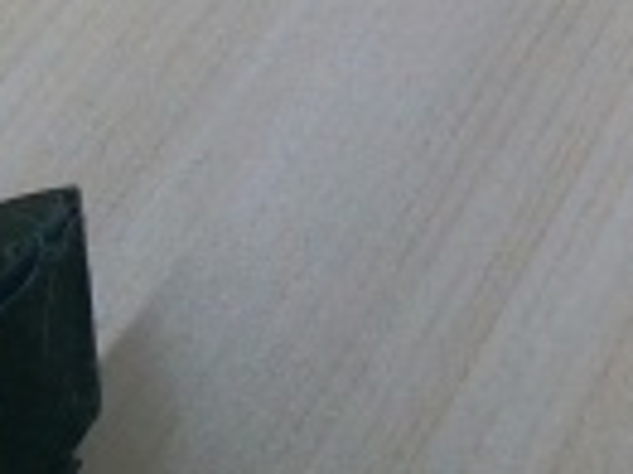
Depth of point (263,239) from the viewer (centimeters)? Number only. 11.4
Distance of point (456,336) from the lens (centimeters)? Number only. 10.8
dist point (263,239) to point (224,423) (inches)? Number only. 0.8
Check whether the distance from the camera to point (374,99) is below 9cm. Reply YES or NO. NO.
